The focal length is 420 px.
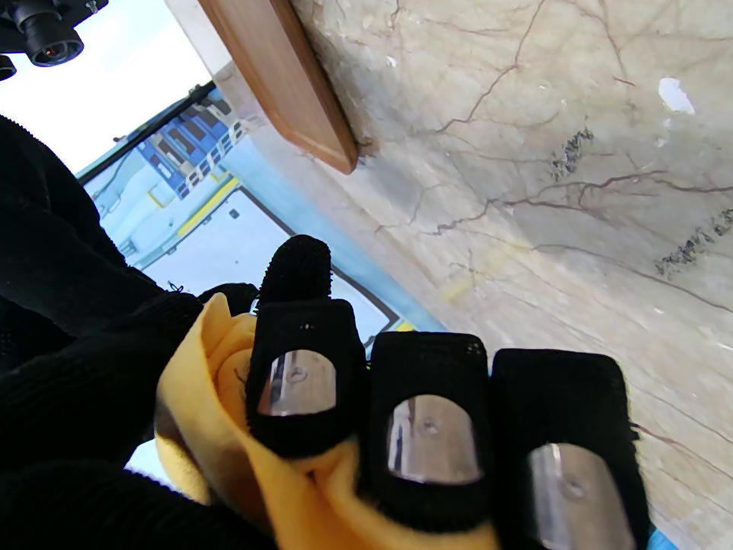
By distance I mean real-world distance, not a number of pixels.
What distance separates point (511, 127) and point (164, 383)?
0.18m

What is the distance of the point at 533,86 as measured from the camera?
166 millimetres

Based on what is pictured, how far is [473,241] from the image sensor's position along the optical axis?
304mm

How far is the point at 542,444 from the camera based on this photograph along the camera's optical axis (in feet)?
0.21

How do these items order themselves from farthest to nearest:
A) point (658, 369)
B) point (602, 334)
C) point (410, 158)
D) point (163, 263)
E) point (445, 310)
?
1. point (163, 263)
2. point (445, 310)
3. point (410, 158)
4. point (602, 334)
5. point (658, 369)

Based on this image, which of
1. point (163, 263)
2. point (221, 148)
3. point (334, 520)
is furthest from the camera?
point (221, 148)

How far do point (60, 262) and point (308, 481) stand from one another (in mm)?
104

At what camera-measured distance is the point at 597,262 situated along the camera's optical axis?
0.20 metres

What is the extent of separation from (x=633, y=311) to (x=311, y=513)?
199 mm

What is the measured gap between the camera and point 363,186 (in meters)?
0.43

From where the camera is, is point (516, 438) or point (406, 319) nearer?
point (516, 438)

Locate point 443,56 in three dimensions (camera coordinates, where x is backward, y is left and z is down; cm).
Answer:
(-19.8, -3.5, -10.0)

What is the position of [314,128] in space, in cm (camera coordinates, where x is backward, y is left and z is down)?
(-39.7, 4.9, -13.7)

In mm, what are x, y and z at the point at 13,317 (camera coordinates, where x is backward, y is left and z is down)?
(-130, 118, 14)

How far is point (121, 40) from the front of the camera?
3.107 feet

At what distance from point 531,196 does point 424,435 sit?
6.95 inches

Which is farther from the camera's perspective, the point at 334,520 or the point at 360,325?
the point at 360,325

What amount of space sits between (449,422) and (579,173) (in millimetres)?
148

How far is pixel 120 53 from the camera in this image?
37.55 inches

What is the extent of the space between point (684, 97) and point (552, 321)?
0.18 metres

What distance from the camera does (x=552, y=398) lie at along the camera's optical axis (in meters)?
0.07

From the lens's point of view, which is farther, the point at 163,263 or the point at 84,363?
the point at 163,263

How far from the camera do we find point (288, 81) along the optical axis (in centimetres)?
38.2
